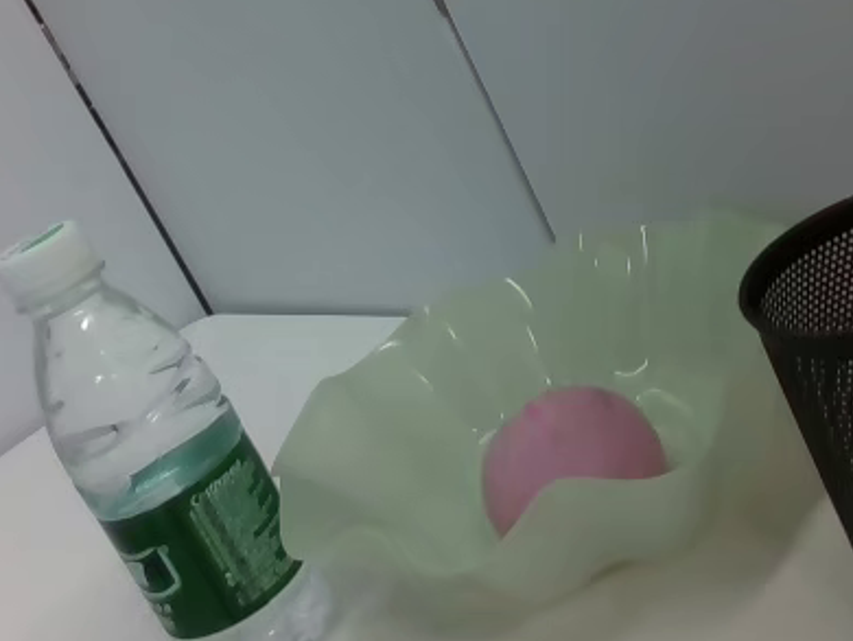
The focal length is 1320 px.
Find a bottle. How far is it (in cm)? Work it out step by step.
Position in the image: (156, 451)
Endpoints: (83, 496), (232, 413)
Apparent size = √((232 - 83)² + (496 - 413)²) = 171 px
Physical size ≈ 5.7 cm
Distance from the camera = focal length × physical size / apparent size = 1320 × 5.7 / 171 = 44.0 cm
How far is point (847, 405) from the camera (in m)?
0.318
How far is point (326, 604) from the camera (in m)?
0.493
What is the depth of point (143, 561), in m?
0.461
